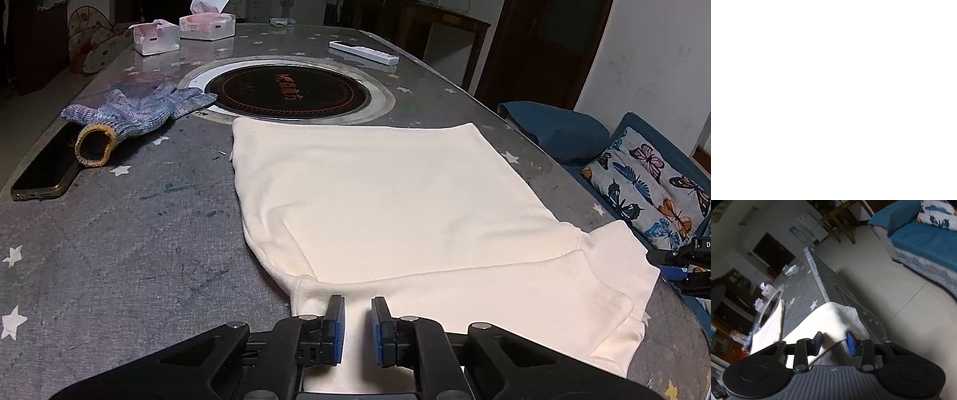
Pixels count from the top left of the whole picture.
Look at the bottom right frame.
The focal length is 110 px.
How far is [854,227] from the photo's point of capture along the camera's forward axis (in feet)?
8.726

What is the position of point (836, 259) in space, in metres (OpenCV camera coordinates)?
(0.046, -0.882, 2.049)

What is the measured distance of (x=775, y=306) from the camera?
1.554 ft

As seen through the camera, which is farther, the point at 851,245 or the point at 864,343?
the point at 851,245

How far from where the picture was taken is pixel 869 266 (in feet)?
4.305

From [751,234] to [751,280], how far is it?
2107 mm

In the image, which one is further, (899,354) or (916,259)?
(916,259)

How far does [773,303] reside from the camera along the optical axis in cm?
56.1

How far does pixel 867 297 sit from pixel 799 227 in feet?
14.653

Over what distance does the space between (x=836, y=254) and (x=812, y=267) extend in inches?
78.80

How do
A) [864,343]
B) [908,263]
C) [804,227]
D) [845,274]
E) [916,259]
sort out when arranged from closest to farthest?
[864,343]
[916,259]
[908,263]
[845,274]
[804,227]

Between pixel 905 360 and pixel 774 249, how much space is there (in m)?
5.257

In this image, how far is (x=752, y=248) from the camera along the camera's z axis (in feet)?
11.429

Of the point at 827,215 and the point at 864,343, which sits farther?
the point at 827,215

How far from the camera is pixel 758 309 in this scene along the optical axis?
809 mm

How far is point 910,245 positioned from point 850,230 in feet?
8.731

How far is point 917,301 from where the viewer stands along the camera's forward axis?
0.692 m

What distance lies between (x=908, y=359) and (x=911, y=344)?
73.3 cm

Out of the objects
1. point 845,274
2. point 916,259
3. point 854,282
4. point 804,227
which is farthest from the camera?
point 804,227

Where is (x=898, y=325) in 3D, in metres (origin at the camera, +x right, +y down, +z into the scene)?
(0.463, 0.140, 0.719)

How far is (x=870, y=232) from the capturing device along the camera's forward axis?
1.825 m

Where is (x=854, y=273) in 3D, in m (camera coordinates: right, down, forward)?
(0.262, -0.421, 1.421)

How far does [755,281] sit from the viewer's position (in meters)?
3.593
